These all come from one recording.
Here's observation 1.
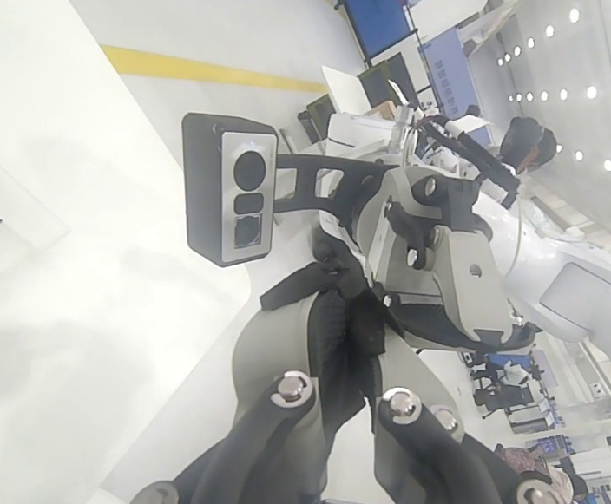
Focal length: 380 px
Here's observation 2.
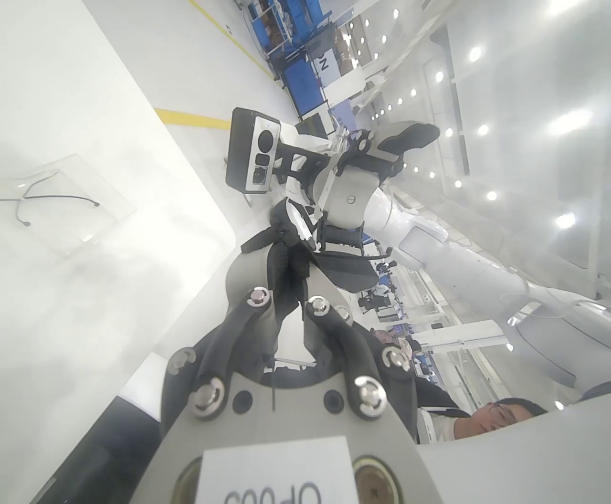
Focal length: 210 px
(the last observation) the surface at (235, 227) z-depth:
1.8m.
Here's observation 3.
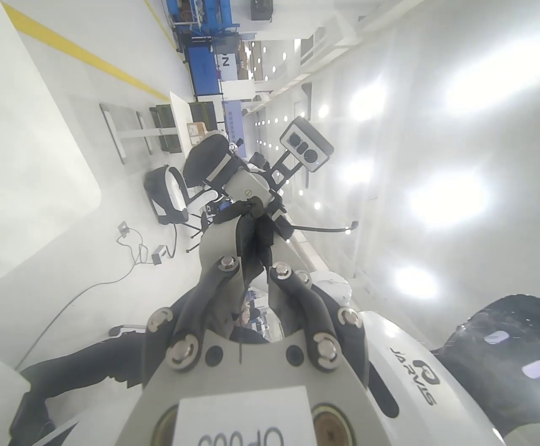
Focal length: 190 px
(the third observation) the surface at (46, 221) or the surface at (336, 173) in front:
The surface at (46, 221).
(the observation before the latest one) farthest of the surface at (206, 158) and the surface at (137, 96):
The surface at (206, 158).
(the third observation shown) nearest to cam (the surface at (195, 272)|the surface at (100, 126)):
The surface at (100, 126).
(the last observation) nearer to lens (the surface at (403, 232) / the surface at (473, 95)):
The surface at (473, 95).
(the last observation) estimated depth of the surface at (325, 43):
4.4m.
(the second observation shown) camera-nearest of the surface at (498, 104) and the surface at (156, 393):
The surface at (156, 393).
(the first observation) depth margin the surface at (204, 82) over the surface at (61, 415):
1.8m.
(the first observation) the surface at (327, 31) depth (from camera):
5.0m.
